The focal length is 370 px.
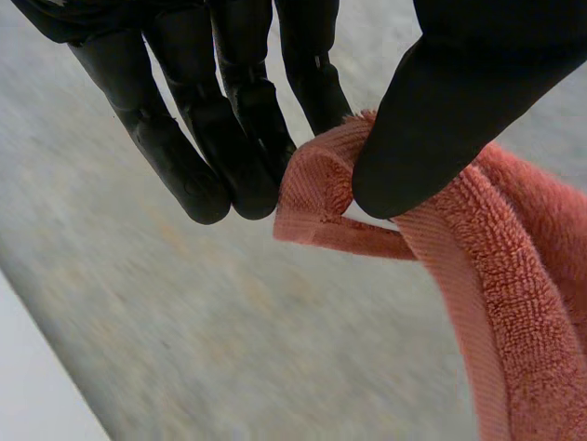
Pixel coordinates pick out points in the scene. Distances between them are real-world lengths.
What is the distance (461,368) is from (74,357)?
0.528 meters

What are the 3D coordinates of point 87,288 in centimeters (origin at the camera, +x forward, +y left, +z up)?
(52.5, 29.8, -9.9)

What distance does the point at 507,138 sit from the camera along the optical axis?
1.835 ft

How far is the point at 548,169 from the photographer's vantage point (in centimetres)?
54.8

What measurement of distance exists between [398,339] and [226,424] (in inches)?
10.12

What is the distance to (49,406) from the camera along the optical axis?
1.409 ft

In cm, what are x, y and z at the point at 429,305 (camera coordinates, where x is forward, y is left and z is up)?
(51.0, -19.1, -12.0)

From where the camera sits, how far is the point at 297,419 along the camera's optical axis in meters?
0.475

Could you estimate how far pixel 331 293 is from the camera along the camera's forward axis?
515 millimetres

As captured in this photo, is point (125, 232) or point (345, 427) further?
point (125, 232)

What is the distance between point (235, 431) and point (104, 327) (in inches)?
9.05

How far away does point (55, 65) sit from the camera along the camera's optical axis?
2.004 feet

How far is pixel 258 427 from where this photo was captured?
47.4cm

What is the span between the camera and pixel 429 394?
1.575ft

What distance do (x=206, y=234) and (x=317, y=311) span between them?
0.195 m

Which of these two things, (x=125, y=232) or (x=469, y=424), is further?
(x=125, y=232)

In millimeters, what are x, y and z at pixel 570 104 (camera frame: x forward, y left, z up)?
(564, -431, 180)

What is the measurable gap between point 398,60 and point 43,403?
0.687m

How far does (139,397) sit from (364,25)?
2.164ft

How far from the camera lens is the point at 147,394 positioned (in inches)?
19.14
